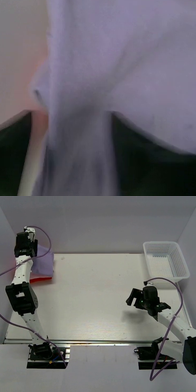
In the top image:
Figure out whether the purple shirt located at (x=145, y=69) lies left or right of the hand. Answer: Right
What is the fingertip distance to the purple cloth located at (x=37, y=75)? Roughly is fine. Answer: 20 centimeters
